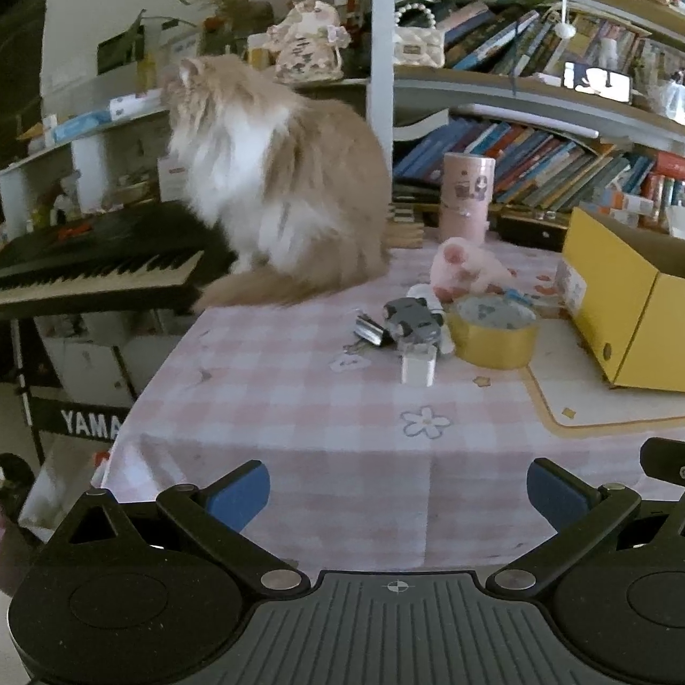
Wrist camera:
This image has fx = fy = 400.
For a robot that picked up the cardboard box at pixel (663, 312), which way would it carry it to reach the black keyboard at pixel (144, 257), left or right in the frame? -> left
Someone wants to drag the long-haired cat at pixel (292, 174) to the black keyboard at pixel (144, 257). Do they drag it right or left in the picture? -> left
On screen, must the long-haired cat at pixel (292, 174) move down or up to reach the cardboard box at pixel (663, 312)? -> down
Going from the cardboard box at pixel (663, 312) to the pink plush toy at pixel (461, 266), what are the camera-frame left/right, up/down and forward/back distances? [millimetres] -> 159 to the left; 66 up; 150 forward
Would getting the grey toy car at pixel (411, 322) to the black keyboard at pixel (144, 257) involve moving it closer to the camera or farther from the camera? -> farther
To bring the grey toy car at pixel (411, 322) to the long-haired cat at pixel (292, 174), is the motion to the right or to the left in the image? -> left
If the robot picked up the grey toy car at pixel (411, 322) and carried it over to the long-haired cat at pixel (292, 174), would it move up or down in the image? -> up
